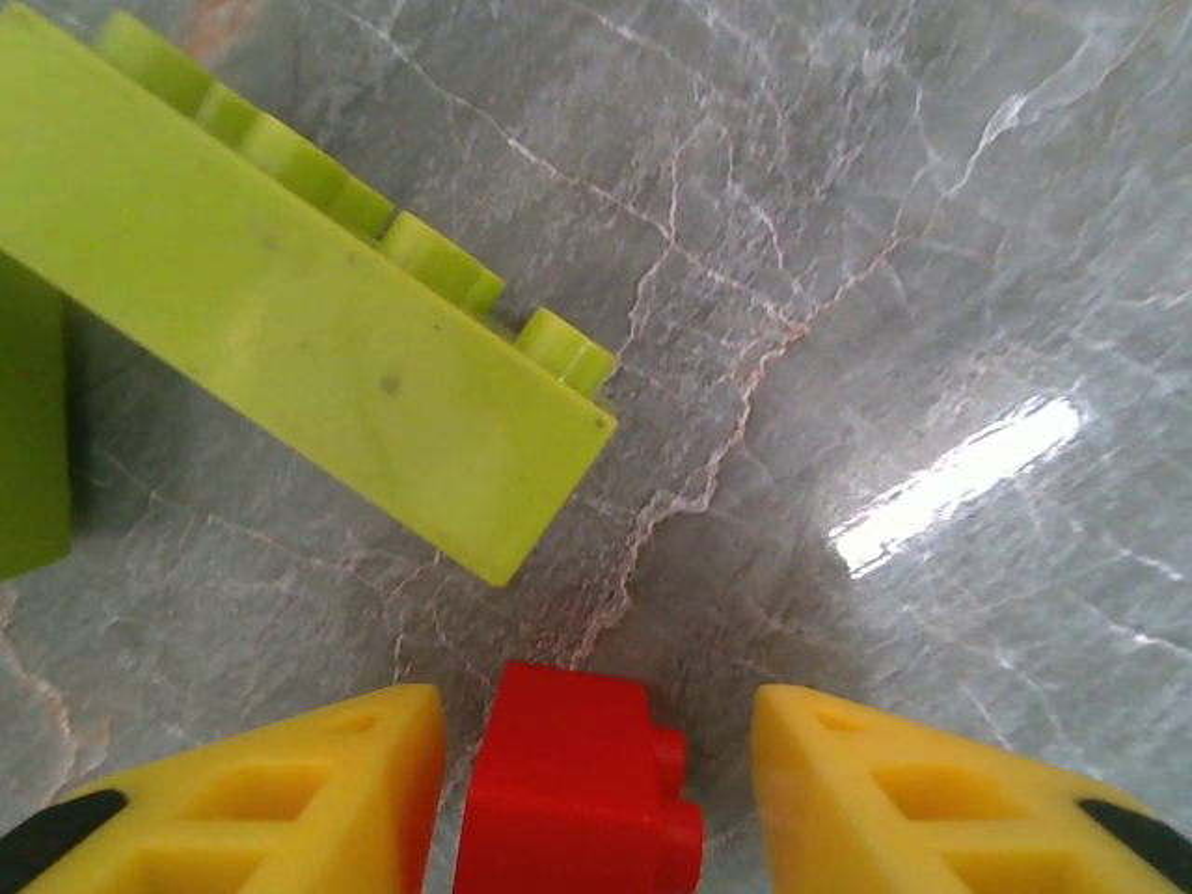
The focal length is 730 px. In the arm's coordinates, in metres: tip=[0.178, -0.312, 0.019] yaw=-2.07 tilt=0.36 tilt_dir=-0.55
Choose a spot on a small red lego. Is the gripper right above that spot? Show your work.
Small red lego: pixel (568, 792)
Spot straight below the gripper: (596, 719)
Offset right in the image: about -0.003 m
Offset up in the image: about 0.004 m
Image right, in the arm's axes = (cos(yaw), sin(yaw)) = (cos(-2.07), sin(-2.07)) = (-0.479, -0.878)
Image up, in the arm's axes = (-sin(yaw), cos(yaw)) = (0.878, -0.479)
Move = offset right * image right + offset up * image up = -0.003 * (-0.479, -0.878) + 0.004 * (0.878, -0.479) = (0.005, 0.001) m
Target = tip + move = (0.178, -0.312) + (0.005, 0.001) = (0.183, -0.311) m
Length of the move = sqrt(0.005^2 + 0.001^2) = 0.005 m
Lined up (within 0.02 m)? 0.005 < 0.02, so yes
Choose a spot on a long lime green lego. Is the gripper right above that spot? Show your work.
Long lime green lego: pixel (317, 317)
Spot straight below the gripper: (596, 719)
Offset right in the image: about -0.025 m
Offset up in the image: about 0.049 m
Image right, in the arm's axes = (cos(yaw), sin(yaw)) = (cos(-2.07), sin(-2.07)) = (-0.479, -0.878)
Image up, in the arm's axes = (-sin(yaw), cos(yaw)) = (0.878, -0.479)
Move = offset right * image right + offset up * image up = -0.025 * (-0.479, -0.878) + 0.049 * (0.878, -0.479) = (0.055, -0.002) m
Target = tip + move = (0.178, -0.312) + (0.055, -0.002) = (0.233, -0.314) m
Length of the move = sqrt(0.055^2 + (-0.002)^2) = 0.055 m
Lined up (within 0.02 m)? 0.055 >= 0.02, so no
